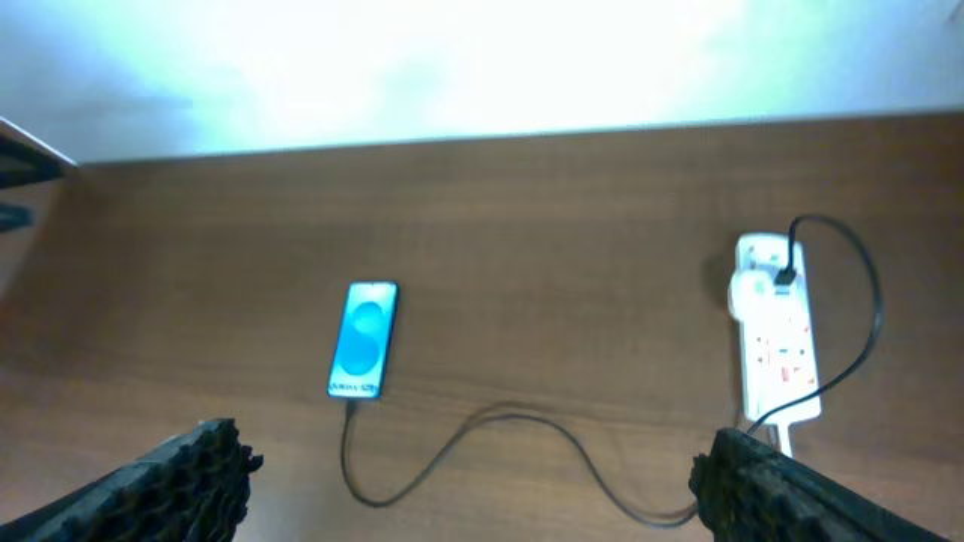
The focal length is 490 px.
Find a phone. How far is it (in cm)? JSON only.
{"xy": [359, 362], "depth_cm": 63.1}
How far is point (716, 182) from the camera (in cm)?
63.3
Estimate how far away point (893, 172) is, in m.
0.58
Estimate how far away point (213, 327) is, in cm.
72.5
